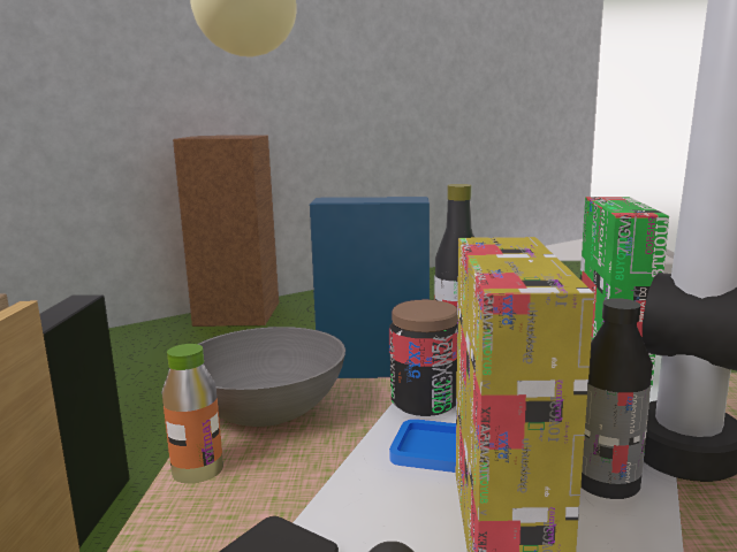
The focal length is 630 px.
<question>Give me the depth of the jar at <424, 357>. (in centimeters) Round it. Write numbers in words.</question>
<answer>sixty-six centimetres</answer>
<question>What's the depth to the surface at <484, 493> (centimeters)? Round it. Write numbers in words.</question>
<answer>thirty-nine centimetres</answer>
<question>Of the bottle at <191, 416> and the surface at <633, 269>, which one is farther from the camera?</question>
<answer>the surface at <633, 269></answer>
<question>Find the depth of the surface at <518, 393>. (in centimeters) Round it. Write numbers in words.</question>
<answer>thirty-seven centimetres</answer>
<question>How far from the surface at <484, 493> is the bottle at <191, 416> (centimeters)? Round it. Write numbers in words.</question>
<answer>twenty-nine centimetres</answer>
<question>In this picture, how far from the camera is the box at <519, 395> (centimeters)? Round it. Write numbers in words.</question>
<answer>thirty-seven centimetres</answer>
